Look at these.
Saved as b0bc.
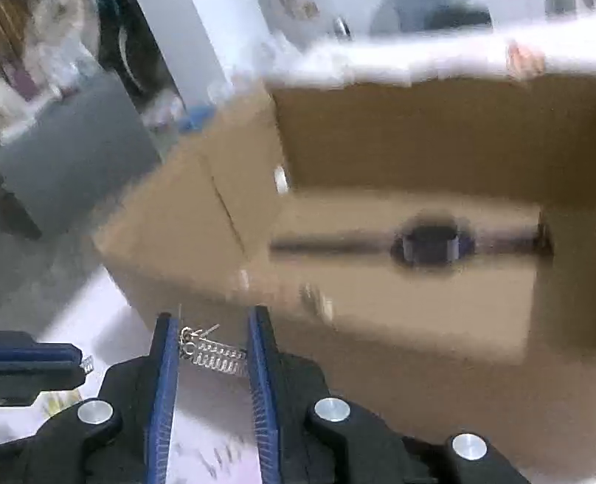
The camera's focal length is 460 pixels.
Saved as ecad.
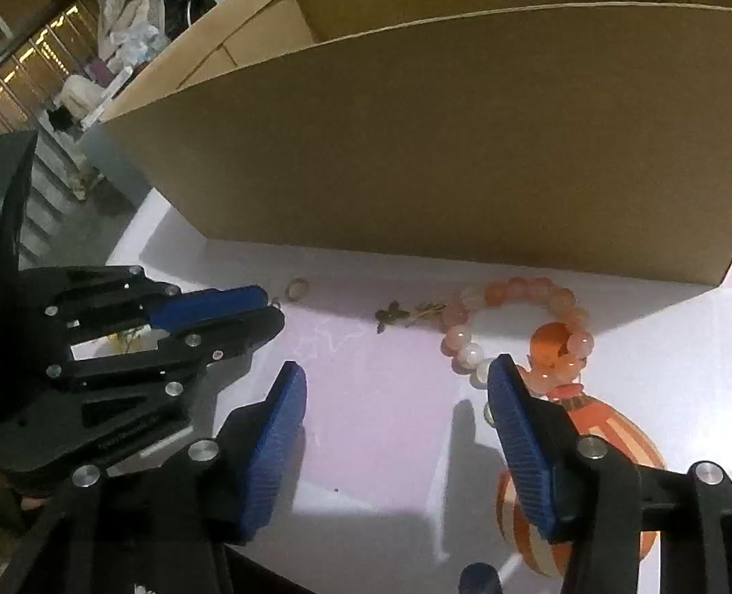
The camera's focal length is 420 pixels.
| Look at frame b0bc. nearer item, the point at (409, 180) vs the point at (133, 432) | The point at (133, 432) |
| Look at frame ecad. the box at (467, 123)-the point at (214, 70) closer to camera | The box at (467, 123) |
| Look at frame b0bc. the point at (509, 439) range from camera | 18.3 cm |
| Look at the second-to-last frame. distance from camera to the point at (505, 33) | 59.2 cm |
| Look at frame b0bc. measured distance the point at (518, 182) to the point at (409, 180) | 9.1 cm |
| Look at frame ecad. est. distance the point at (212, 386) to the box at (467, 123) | 16.9 cm |
